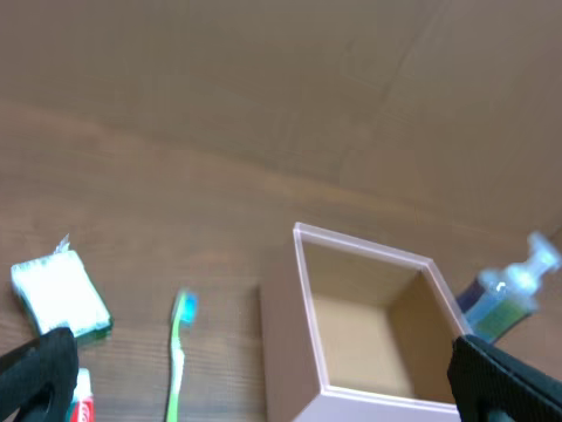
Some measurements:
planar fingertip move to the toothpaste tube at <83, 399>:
left: 13.8 centimetres, down: 18.2 centimetres
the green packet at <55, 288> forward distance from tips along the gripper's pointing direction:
20.3 centimetres
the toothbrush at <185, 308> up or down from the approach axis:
down
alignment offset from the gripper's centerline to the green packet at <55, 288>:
left: 18.8 centimetres, down: 13.9 centimetres
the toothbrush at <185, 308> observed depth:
39.8 centimetres
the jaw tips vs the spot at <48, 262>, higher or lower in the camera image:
lower
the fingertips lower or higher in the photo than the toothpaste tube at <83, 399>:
higher
